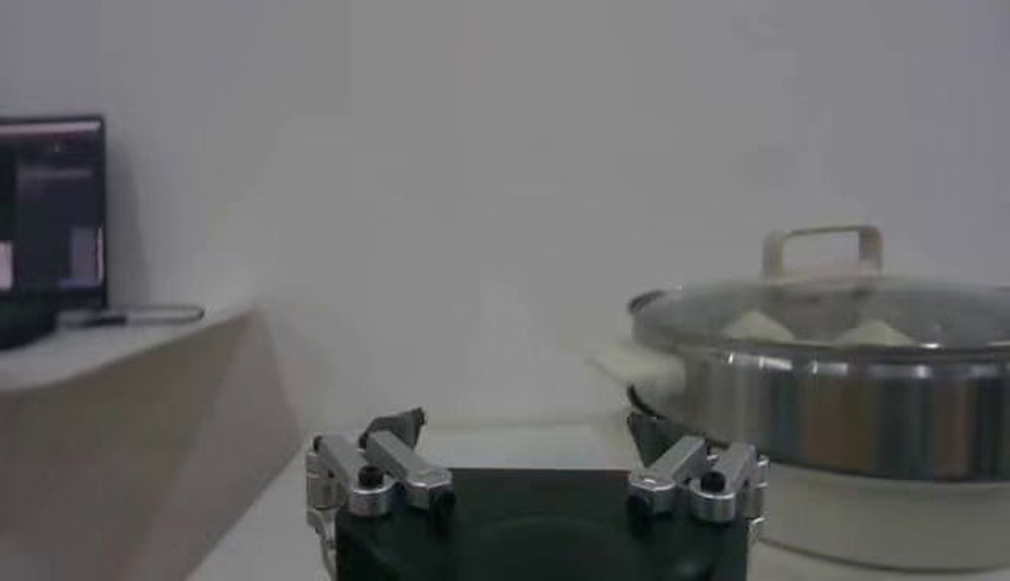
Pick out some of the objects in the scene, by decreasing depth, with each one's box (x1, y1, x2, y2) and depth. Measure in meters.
black laptop: [0, 115, 107, 335]; 0.681 m
silver steamer pot: [592, 226, 1010, 570]; 0.265 m

